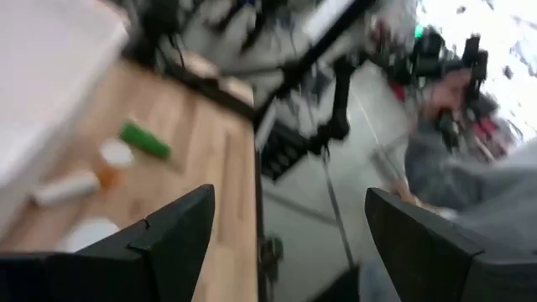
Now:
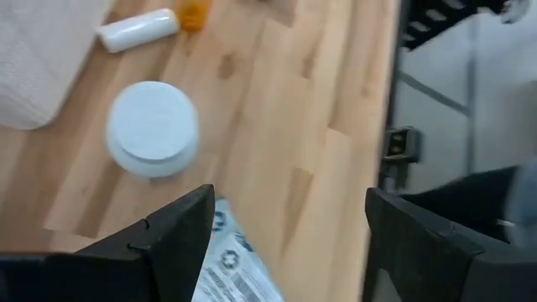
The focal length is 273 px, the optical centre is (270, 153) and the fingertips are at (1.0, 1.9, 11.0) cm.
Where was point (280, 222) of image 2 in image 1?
out of view
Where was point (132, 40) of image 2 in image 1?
[61, 195]
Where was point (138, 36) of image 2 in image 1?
[66, 192]
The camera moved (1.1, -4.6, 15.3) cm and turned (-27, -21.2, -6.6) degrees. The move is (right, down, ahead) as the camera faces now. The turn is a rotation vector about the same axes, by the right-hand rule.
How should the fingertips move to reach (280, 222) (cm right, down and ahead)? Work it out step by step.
Same point in image 1: out of view, so can't triangulate
Depth ≈ 32.8 cm
Right of the camera = (x - centre x) * depth / focal length = (280 - 270) * 32.8 / 273 = 1.2 cm
Down from the camera = (y - centre y) * depth / focal length = (222 - 153) * 32.8 / 273 = 8.3 cm
Offset = (right, down, depth) - fingertips = (1.2, 8.3, 32.8) - (1.0, 1.9, 11.0) = (0.2, 6.4, 21.8) cm
Would closing now pinch that exact spot? no
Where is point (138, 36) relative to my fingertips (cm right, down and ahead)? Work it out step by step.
Same point in image 1: (66, 192)
Lens distortion: small
Corrected for the turn = (66, 192) rotated by (27, 21.2, 6.6) degrees = (192, 47)
Parallax in x = 192 - 138 = 54 px
Pixels from centre = 192 - 270 = -78 px
Depth = (focal length * move right - pixels from centre * move ahead) / parallax = (273 * 1.1 - (-78) * 15.3) / 54 = (300.3 - (-1193.4)) / 54 = 1493.7 / 54 = 27.7 cm
Right of the camera ≈ -13.5 cm
Down from the camera ≈ -12.0 cm
Offset = (right, down, depth) - fingertips = (-13.5, -12.0, 27.7) - (1.0, 1.9, 11.0) = (-14.5, -13.9, 16.7) cm
Would closing now pinch that exact spot? no
